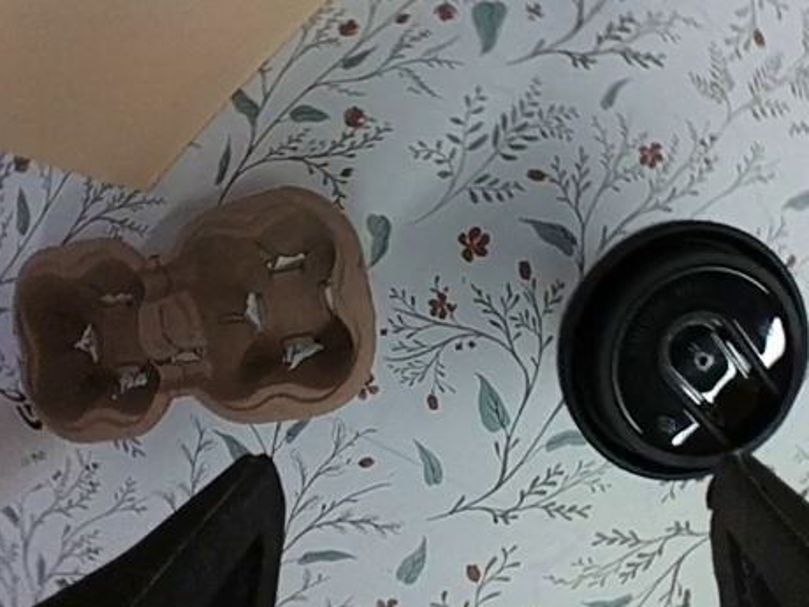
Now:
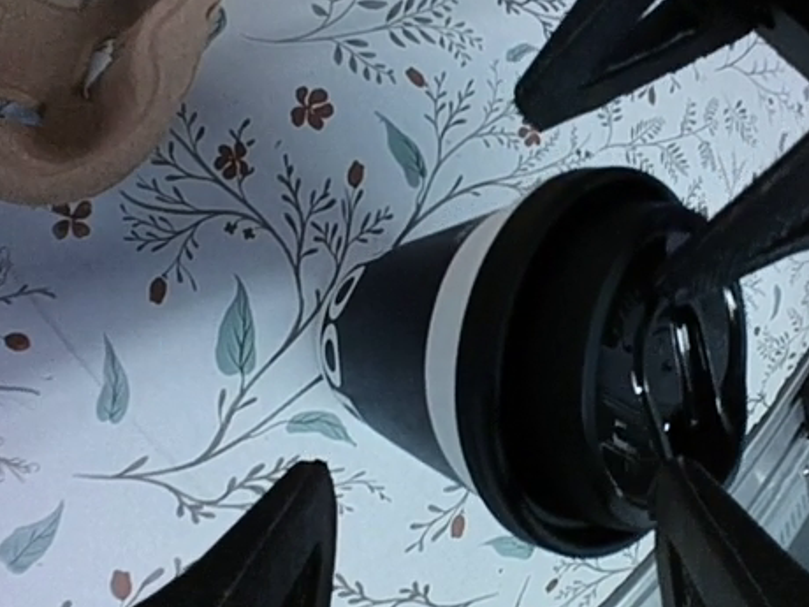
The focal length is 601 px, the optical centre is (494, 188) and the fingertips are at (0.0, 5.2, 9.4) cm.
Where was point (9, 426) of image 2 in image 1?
[380, 507]
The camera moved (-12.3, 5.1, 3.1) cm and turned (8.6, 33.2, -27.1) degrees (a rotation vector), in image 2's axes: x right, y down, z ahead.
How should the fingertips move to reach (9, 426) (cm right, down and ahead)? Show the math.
In image 1: (380, 507)
Lens distortion: too large to triangulate
Depth by eye ≈ 12.9 cm
Right of the camera ≈ -14.5 cm
Down from the camera ≈ 7.1 cm
Offset = (right, down, depth) - fingertips = (-14.5, 7.1, 12.9) - (0.0, 5.2, 9.4) = (-14.5, 1.9, 3.5) cm
Between the fingers? no
